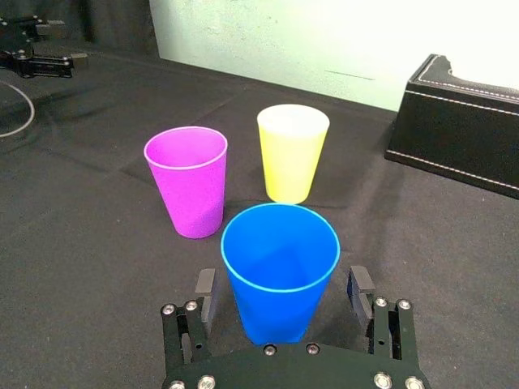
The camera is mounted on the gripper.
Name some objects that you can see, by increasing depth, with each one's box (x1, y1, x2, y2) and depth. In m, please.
1. blue plastic cup: [221, 203, 340, 344]; 0.220 m
2. yellow plastic cup: [257, 105, 329, 204]; 0.259 m
3. purple plastic cup: [144, 126, 228, 238]; 0.287 m
4. black leather box: [385, 55, 519, 199]; 0.328 m

